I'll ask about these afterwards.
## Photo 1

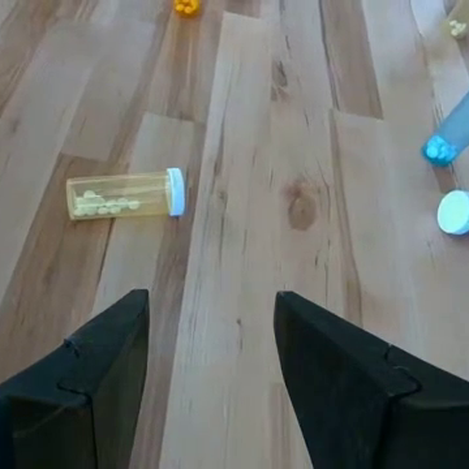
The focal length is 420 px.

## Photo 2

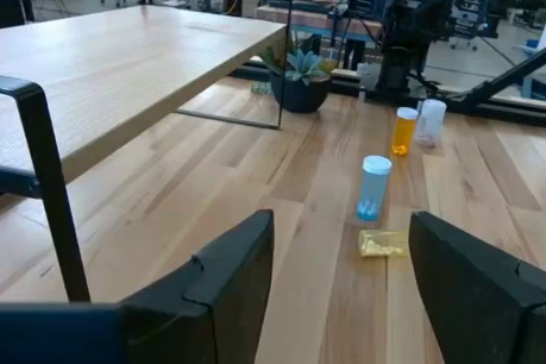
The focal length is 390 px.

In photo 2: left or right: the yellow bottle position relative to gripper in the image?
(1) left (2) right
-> 2
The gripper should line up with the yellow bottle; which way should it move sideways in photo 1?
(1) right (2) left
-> 2
